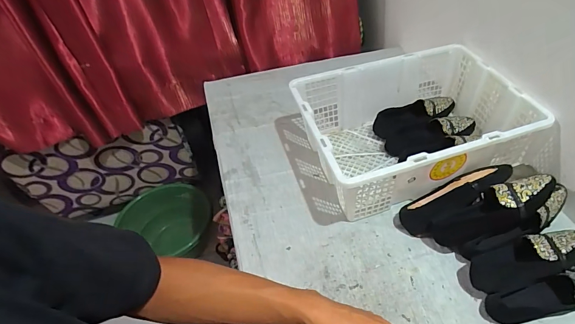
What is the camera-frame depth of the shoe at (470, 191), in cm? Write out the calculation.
Edge pixels: (404, 230), (523, 164)
Actual size parallel to the image plane ≈ 28.1 cm
Apparent size = √((523 - 404)² + (230 - 164)²) = 136 px
Focal length ≈ 340 px
Depth = focal length · actual size / apparent size = 340 · 28.1 / 136 = 70.2 cm
